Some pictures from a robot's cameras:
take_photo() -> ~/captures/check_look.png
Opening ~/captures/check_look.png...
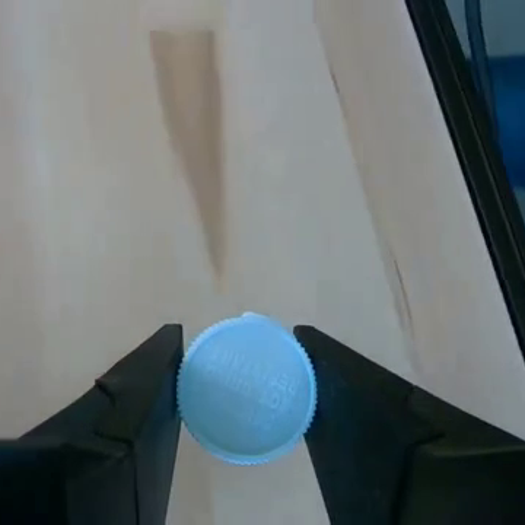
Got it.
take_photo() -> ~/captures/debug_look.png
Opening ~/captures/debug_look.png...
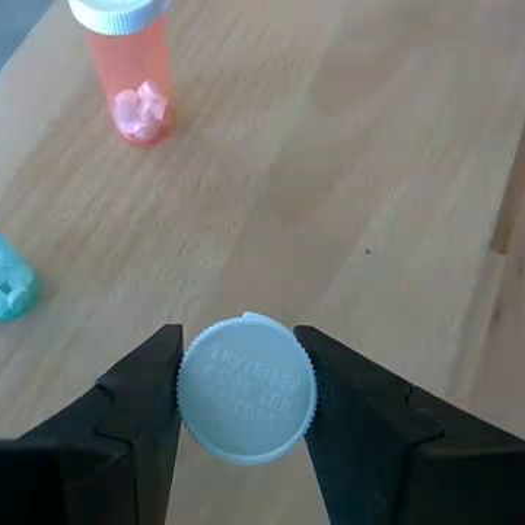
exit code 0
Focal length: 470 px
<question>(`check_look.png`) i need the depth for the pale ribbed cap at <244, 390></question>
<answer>The depth is 8.5 cm.</answer>
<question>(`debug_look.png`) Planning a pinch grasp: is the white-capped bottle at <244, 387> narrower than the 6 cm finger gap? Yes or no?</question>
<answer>yes</answer>
